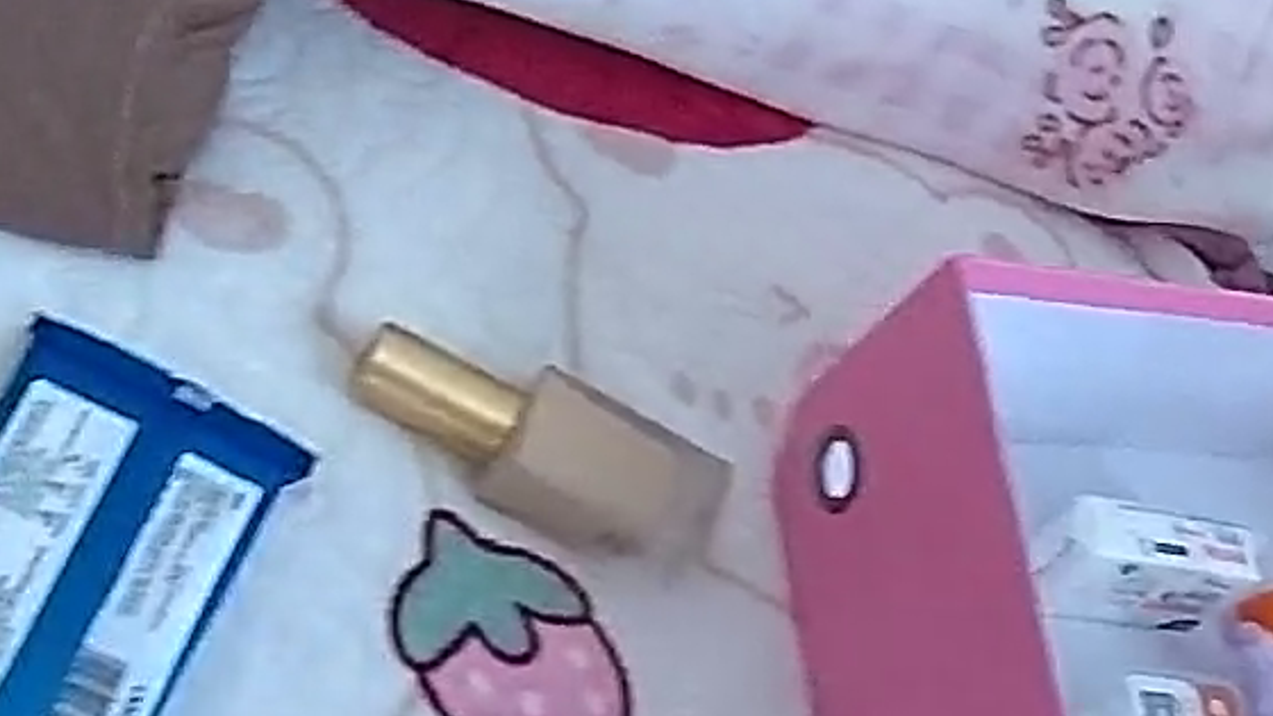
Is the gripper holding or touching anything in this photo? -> No gripper can be seen in the photo, and nothing appears to be held.
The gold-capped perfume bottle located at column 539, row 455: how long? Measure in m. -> The overall length of the gold-capped perfume bottle located at column 539, row 455 works out to 0.113 metres.
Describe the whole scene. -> A bottle with a gold cap lies on a pale, soft-looking cloth printed with a strawberry. A blue packet with white label panels is on the left, and an open pink box with small items inside is on the right. A brown object is partly visible in the top left corner.
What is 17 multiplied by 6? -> 102
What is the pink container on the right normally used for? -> Storing small items
